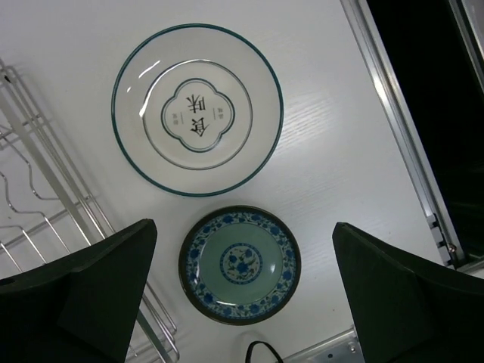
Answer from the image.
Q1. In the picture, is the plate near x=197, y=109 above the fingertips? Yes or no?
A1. yes

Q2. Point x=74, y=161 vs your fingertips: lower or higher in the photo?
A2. higher

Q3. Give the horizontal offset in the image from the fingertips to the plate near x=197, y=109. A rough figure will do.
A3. 56 mm to the left

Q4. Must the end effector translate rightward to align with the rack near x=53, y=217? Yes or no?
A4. no

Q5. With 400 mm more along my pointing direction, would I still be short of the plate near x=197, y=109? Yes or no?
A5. no

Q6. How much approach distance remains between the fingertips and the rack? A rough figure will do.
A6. about 129 mm

